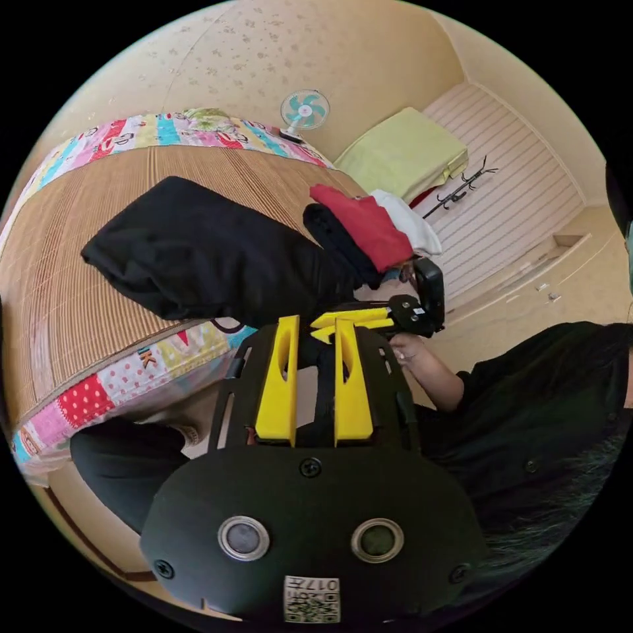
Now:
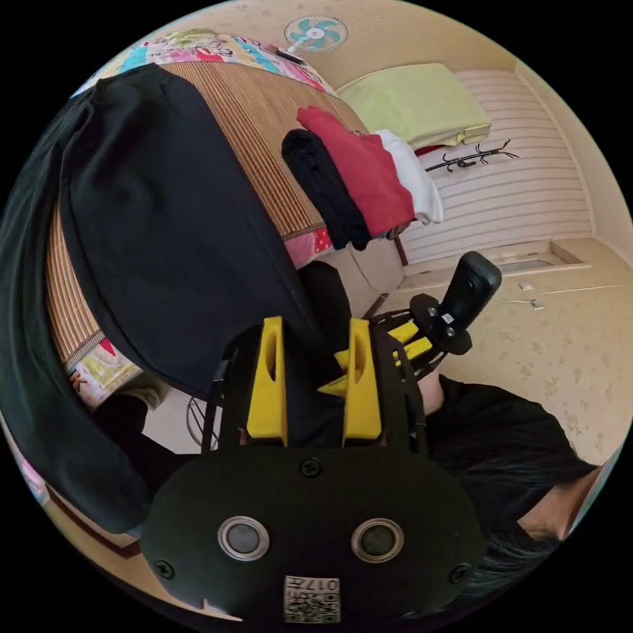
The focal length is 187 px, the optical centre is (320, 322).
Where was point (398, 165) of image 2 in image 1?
[392, 215]
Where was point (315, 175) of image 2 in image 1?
[330, 236]
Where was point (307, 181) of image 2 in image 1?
[325, 241]
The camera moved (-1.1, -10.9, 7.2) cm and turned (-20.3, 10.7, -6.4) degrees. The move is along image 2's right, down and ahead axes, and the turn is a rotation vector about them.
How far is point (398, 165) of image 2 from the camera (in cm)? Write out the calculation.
In image 1: (392, 215)
Lens distortion: too large to triangulate
Depth by eye ≈ 43.0 cm
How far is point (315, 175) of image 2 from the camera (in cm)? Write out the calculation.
In image 1: (330, 236)
Lens distortion: too large to triangulate
Depth by eye ≈ 36.2 cm
